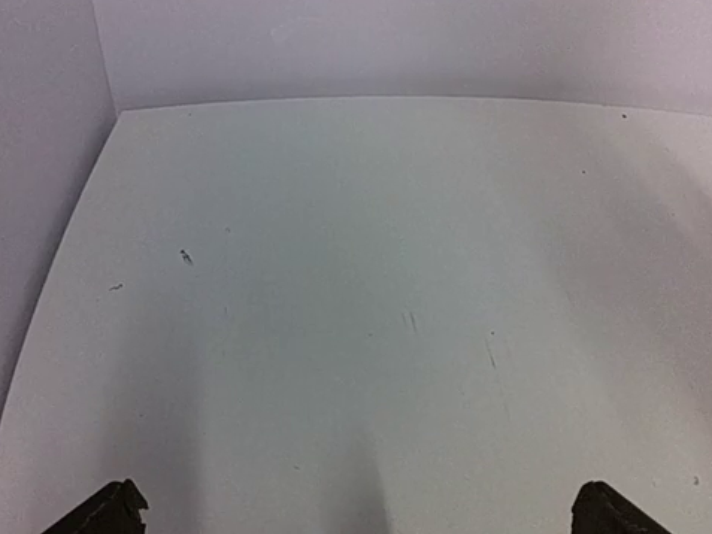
The spot at pixel (532, 152) is at a depth of 38.6 centimetres.
The real-world distance between the spot at pixel (57, 118) and the spot at pixel (399, 360) is approximately 28.2 centimetres.
Looking through the camera, the spot at pixel (57, 118) is about 30.6 centimetres away.
